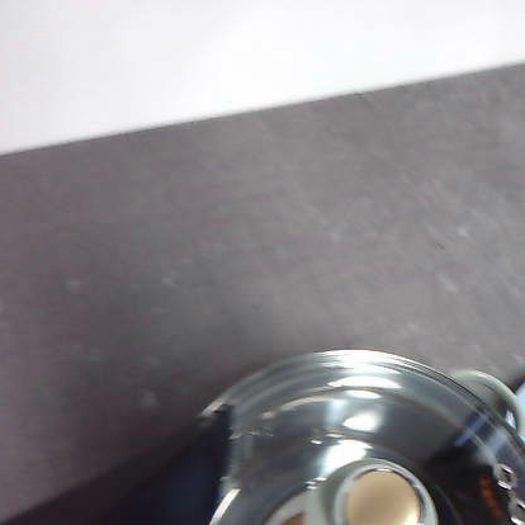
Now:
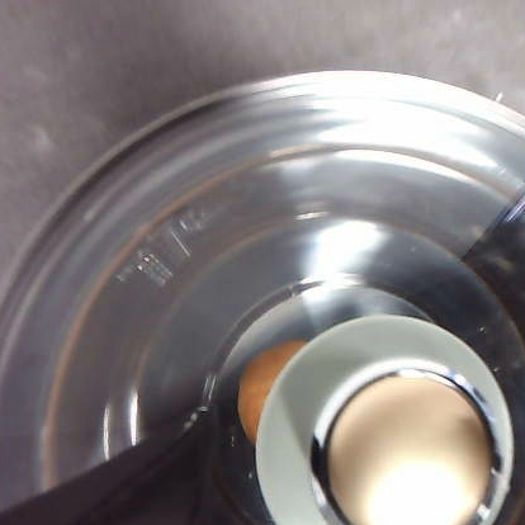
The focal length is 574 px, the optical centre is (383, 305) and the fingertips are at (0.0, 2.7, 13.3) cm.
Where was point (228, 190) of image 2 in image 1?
[282, 414]
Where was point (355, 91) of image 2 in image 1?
[355, 362]
